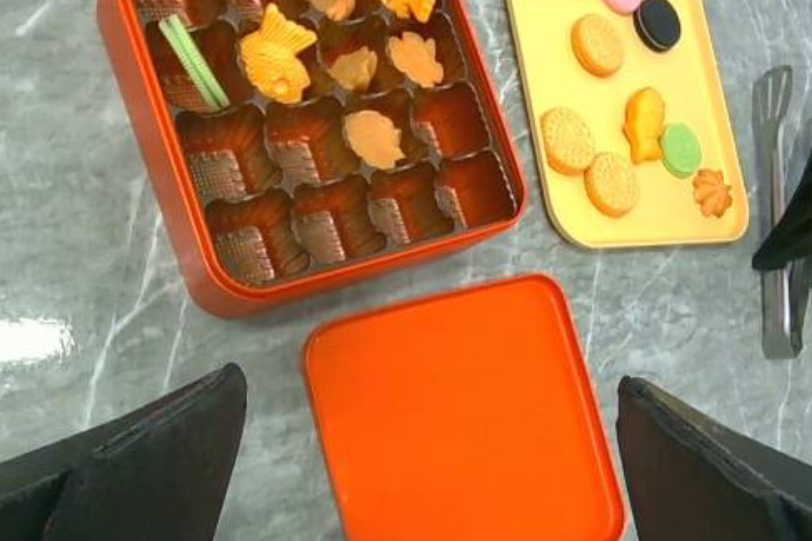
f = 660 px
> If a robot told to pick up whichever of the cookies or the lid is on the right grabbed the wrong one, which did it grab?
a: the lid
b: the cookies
a
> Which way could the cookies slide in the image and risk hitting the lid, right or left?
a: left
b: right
a
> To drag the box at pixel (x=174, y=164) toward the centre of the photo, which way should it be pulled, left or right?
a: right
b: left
a
